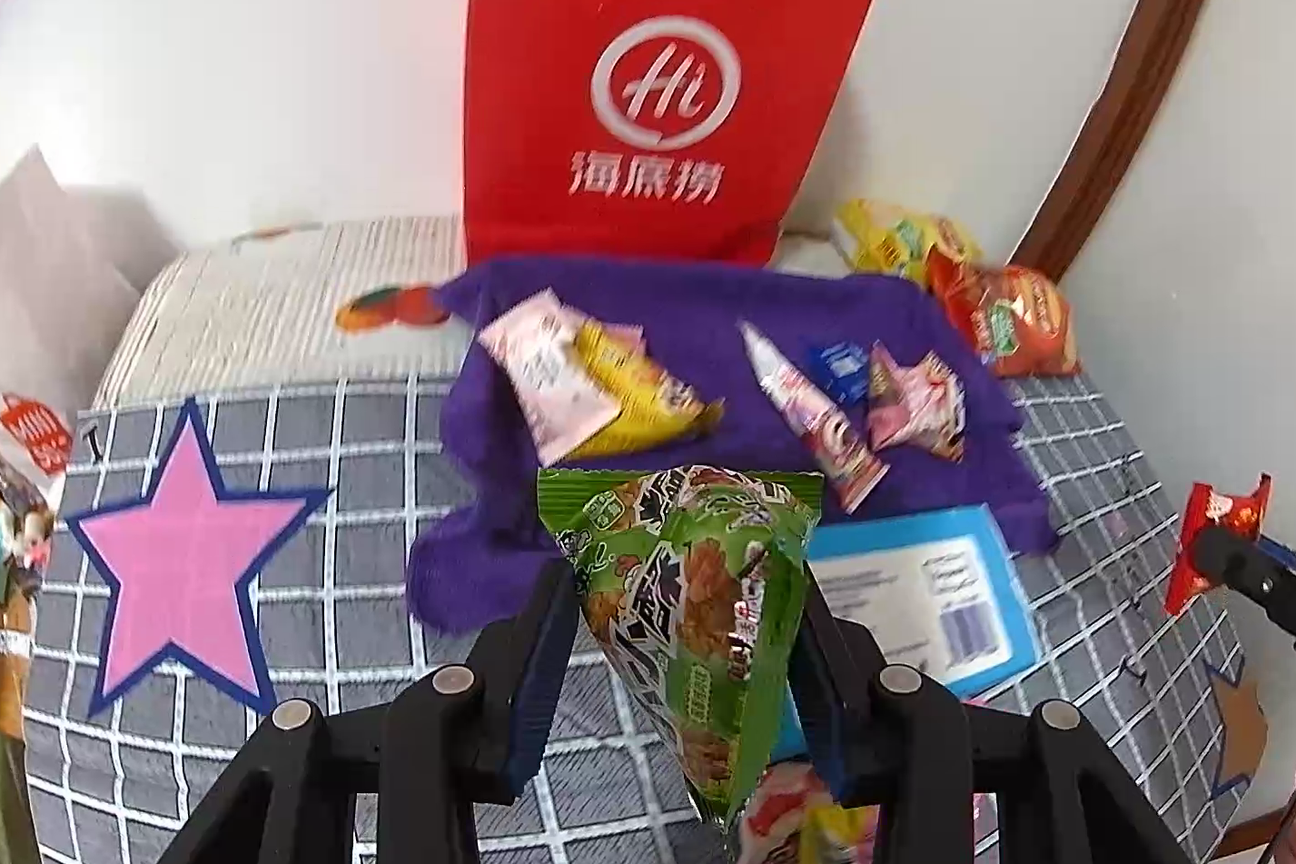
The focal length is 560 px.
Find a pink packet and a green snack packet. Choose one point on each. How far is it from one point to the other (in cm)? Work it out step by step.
Pink packet: at (529, 339), depth ≈ 26.3 cm
Green snack packet: at (686, 561), depth ≈ 9.4 cm
Difference across the image ≈ 9.9 cm
Depth difference = 26.3 - 9.4 = 16.9 cm
Total distance = √(difference across the image² + depth difference²) = √(9.9² + 16.9²) = 19.6 cm
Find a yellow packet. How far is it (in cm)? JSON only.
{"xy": [661, 409], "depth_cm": 25.3}
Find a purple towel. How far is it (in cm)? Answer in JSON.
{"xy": [474, 569], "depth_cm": 20.8}
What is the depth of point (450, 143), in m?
0.37
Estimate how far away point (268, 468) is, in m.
0.24
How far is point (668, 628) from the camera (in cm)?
9.5
